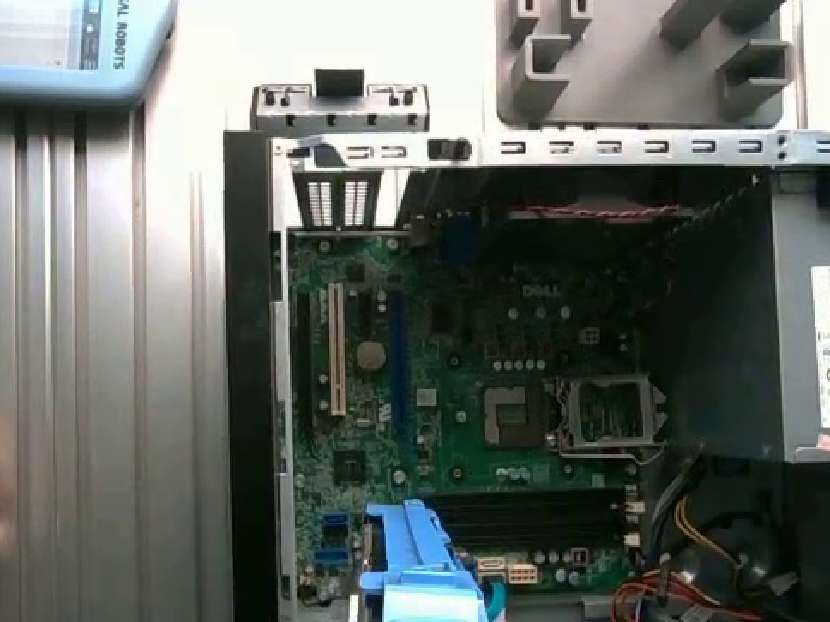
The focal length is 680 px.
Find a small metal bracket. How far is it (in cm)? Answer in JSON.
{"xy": [343, 103], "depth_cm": 34.2}
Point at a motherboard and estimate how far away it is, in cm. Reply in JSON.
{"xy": [469, 381], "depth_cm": 45.4}
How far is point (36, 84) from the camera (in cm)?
43.2
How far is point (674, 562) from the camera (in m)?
0.467
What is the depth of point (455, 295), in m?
0.456
